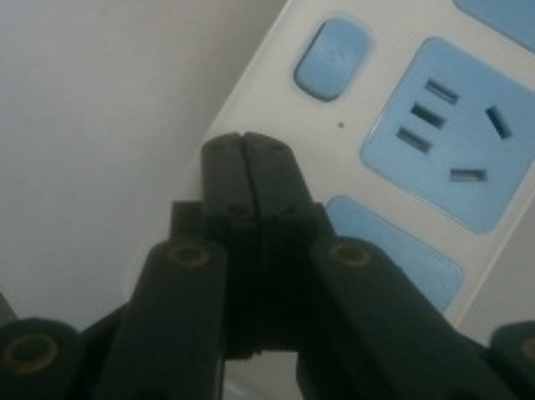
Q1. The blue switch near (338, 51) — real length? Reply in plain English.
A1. That's around 1.8 cm.

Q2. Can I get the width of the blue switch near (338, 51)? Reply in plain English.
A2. Maybe 1.1 cm.

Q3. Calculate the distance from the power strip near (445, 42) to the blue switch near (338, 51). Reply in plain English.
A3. About 2.5 cm, straight-line.

